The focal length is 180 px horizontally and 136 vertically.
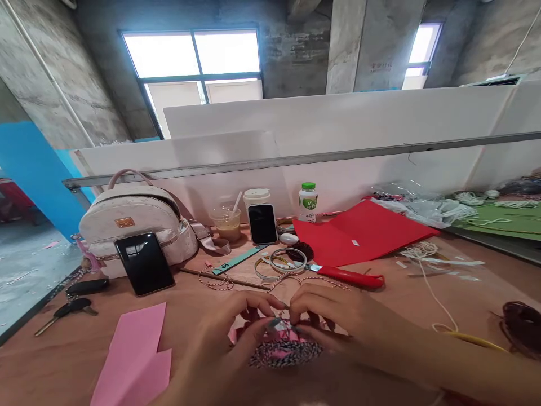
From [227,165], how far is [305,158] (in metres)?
0.235

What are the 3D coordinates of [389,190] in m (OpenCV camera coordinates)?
(0.429, -0.062, 0.708)

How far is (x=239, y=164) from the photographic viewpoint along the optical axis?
1.708ft

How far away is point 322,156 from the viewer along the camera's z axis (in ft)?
1.856

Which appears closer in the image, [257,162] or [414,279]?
[414,279]

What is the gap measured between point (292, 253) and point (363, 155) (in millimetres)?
490

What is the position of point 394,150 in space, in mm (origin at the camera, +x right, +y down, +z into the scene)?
(418, -236, 663)

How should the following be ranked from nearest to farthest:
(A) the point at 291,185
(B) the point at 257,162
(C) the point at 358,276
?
1. (C) the point at 358,276
2. (B) the point at 257,162
3. (A) the point at 291,185

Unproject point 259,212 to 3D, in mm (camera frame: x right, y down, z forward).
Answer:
(-56, 62, 861)

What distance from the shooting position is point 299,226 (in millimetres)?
623

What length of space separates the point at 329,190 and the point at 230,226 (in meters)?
0.446

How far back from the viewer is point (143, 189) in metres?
0.419

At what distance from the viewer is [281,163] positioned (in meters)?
0.528

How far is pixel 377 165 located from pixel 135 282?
92.3 cm

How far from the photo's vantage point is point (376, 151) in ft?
2.114

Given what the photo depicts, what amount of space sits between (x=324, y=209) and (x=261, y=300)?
0.592 meters

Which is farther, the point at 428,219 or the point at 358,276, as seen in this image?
the point at 428,219

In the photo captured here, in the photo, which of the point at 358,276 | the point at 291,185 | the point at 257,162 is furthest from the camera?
the point at 291,185

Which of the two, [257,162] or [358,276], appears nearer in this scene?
[358,276]

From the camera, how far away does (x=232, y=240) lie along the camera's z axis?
1.773ft

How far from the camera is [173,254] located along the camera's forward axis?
0.400 metres

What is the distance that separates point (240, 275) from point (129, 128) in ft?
13.018

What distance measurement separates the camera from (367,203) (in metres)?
0.669
